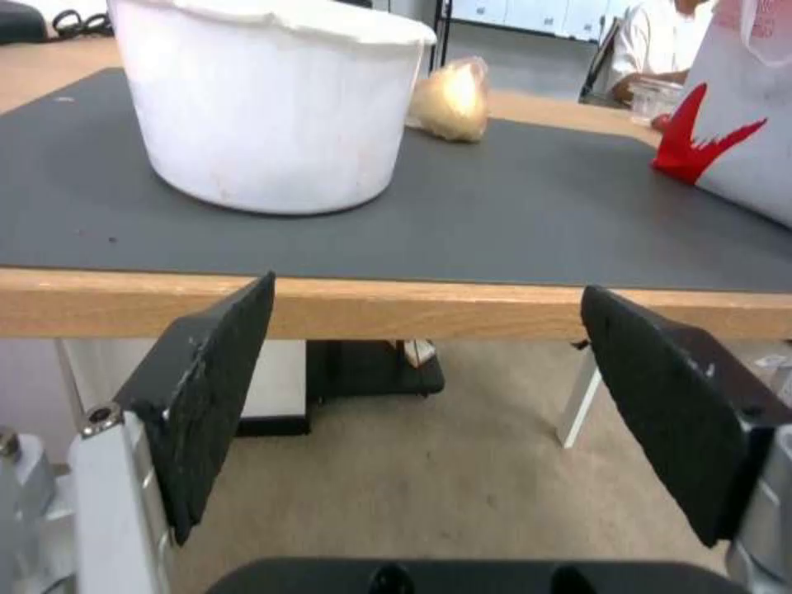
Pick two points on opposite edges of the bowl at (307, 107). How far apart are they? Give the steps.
Physical size ≈ 18.8 cm
Edges: (134, 107), (407, 107)
Size in the image = 407 − 134 = 273 px
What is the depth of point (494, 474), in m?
1.15
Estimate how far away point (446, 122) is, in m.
0.45
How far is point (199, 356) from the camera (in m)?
0.09
